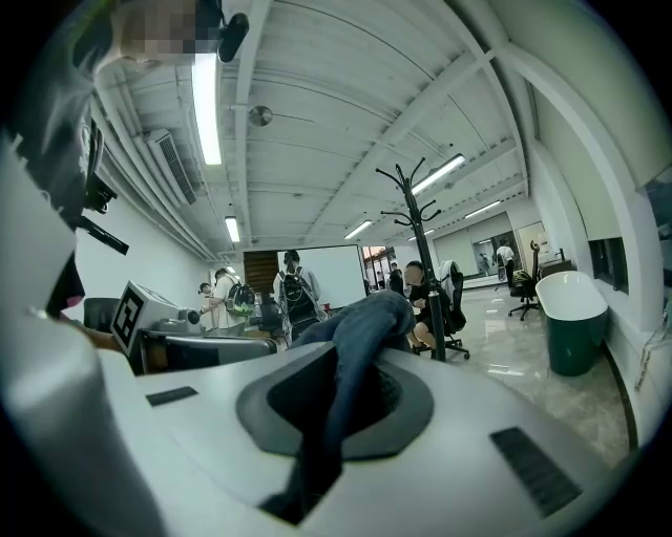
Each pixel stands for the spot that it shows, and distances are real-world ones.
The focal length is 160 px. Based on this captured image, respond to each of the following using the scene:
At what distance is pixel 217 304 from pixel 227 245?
10.741 feet

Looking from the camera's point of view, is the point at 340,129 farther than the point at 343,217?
No

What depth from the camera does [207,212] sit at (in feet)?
8.691

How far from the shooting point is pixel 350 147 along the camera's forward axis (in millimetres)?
1988

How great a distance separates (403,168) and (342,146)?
4.072 ft

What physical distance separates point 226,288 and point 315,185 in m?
2.285

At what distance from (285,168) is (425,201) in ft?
11.418

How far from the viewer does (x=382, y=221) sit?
4655 millimetres

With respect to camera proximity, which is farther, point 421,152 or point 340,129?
point 421,152

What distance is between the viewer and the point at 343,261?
240.1 centimetres

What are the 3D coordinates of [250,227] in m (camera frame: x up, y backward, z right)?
(0.883, -3.524, -2.095)

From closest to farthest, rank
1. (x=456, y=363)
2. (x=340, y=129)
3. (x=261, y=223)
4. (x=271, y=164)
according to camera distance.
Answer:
(x=456, y=363) < (x=340, y=129) < (x=271, y=164) < (x=261, y=223)

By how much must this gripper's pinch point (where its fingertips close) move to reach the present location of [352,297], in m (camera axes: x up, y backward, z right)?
(-0.445, -2.200, 0.229)

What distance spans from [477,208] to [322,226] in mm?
4849

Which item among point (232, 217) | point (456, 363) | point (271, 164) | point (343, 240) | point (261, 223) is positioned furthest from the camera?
point (343, 240)

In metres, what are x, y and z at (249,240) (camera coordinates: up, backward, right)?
(0.630, -4.041, -2.416)

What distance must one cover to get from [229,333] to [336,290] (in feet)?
5.441

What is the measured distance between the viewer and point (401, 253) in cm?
492.4

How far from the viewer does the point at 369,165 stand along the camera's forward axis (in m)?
2.171

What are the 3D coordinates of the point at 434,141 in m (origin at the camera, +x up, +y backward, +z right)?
(1.903, -1.878, 1.502)

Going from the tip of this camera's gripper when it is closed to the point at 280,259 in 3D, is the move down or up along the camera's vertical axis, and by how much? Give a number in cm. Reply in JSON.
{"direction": "up", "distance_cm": 10.9}

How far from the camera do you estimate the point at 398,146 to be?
6.581ft

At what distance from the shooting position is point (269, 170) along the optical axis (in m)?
2.143

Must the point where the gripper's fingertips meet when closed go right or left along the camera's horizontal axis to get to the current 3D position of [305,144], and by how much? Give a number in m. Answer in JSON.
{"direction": "left", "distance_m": 0.422}

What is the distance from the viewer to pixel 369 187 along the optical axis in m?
3.008

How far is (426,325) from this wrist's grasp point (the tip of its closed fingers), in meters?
1.839
